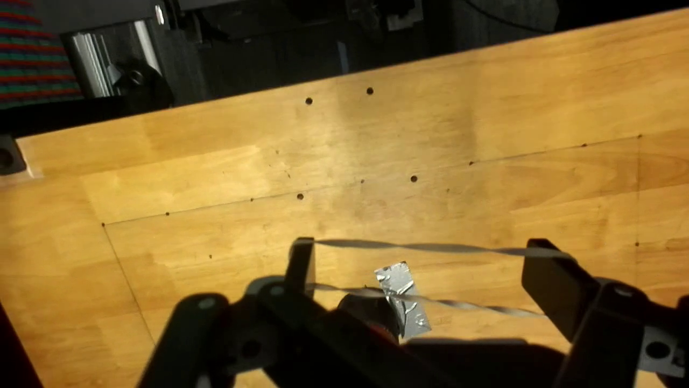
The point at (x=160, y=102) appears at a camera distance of 59 inches.
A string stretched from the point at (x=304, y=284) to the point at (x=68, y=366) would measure 32 inches.
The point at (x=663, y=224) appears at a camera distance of 22 inches.
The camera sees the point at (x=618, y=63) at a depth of 20 inches.
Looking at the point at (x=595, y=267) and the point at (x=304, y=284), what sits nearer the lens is the point at (x=304, y=284).
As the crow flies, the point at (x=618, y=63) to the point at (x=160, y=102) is 57 inches.
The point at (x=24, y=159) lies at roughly 23 inches from the camera.
